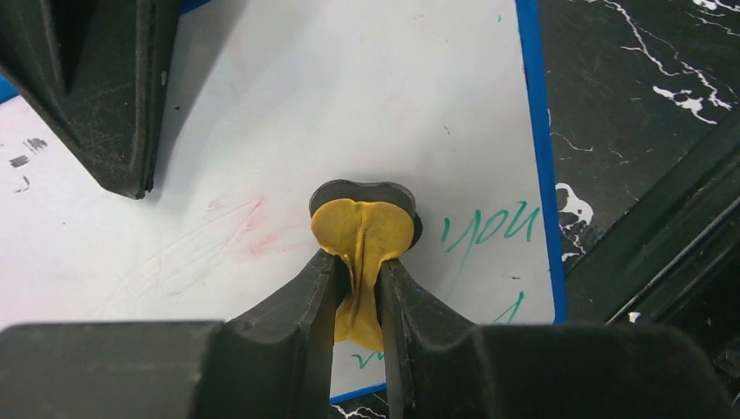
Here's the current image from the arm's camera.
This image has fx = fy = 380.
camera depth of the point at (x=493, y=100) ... 12 cm
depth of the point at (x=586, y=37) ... 24 cm
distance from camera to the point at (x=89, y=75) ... 10 cm
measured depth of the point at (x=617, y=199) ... 21 cm
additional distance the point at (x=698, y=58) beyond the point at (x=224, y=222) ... 8 cm
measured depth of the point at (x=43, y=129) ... 12 cm
